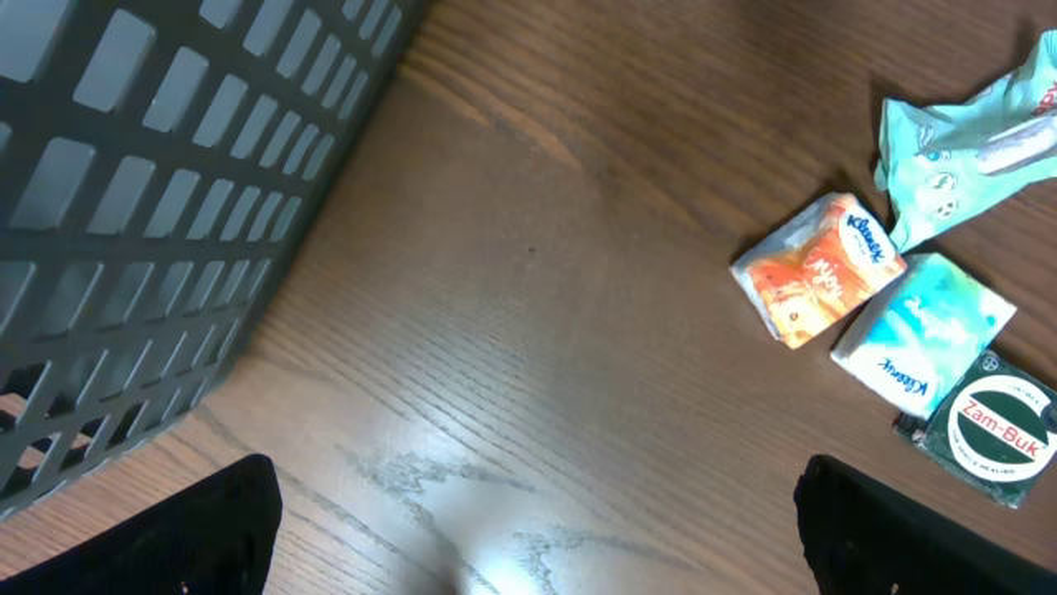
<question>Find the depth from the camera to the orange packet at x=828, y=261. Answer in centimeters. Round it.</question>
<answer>Approximately 27 cm.</answer>
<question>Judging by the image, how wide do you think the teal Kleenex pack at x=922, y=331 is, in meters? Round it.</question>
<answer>Around 0.07 m across.</answer>
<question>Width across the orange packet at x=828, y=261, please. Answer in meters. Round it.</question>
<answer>I'd put it at 0.07 m.</answer>
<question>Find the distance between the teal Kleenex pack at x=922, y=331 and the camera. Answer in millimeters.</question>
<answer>Around 273 mm.</answer>
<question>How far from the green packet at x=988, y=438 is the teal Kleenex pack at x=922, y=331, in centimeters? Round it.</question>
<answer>Looks like 7 cm.</answer>
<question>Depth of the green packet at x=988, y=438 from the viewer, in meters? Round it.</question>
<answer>Close to 0.28 m.</answer>
